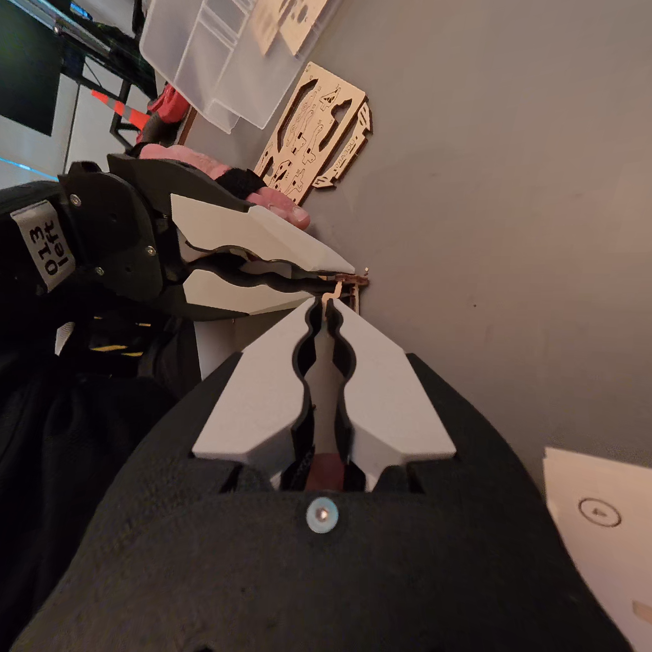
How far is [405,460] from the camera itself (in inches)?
2.47

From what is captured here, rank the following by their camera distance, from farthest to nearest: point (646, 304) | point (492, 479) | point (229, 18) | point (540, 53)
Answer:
point (229, 18)
point (540, 53)
point (646, 304)
point (492, 479)

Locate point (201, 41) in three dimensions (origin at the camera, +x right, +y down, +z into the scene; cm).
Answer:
(-8.9, -20.3, 19.6)

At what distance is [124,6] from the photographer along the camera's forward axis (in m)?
2.879

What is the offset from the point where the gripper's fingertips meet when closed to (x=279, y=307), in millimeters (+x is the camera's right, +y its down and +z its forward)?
(-28, 4, 12)

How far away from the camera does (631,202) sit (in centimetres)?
8.9

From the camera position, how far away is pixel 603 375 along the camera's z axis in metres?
0.089

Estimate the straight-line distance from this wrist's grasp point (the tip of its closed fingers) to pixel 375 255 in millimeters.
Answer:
38

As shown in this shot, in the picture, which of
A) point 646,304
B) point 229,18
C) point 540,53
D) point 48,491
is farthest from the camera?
point 48,491

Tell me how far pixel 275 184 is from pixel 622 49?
20.2cm

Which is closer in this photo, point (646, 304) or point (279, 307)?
point (646, 304)

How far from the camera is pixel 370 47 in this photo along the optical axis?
7.06 inches

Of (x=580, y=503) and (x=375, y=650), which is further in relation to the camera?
(x=580, y=503)

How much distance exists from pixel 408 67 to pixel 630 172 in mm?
130

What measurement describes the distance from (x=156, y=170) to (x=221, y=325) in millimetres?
162

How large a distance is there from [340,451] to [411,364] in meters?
0.088

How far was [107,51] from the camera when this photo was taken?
1152mm

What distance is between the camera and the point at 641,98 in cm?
9.0

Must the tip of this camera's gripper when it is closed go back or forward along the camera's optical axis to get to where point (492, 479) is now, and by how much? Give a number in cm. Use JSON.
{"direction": "back", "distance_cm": 9.3}

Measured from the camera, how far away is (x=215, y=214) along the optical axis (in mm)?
141

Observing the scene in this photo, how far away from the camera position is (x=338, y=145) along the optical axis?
0.621 ft

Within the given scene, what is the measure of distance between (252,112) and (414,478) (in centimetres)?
30.8

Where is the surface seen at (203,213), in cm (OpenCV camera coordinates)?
(-6.3, -5.8, 14.2)

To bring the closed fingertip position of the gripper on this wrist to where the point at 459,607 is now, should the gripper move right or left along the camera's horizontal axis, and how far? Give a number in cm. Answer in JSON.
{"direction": "right", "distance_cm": 1.9}

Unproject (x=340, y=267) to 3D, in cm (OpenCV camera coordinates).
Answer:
(0.8, -3.2, 15.2)

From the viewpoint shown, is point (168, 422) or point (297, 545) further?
point (168, 422)
